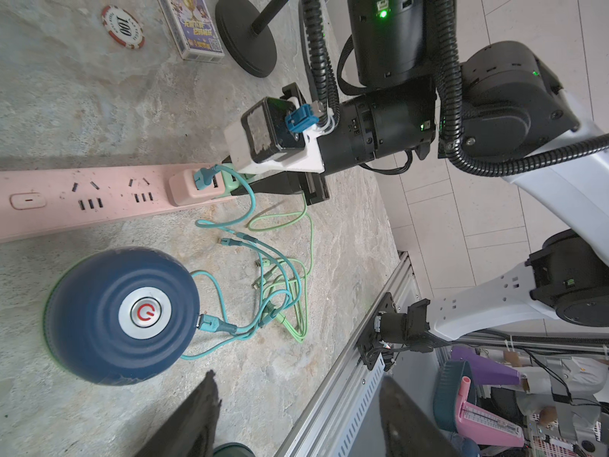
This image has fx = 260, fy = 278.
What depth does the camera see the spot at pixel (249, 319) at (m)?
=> 0.341
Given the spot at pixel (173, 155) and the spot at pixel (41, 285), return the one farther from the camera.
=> spot at pixel (173, 155)
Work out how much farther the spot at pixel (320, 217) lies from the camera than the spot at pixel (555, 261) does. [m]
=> 0.177
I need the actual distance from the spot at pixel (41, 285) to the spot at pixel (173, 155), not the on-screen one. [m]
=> 0.169
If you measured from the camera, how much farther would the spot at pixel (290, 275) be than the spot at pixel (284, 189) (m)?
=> 0.123
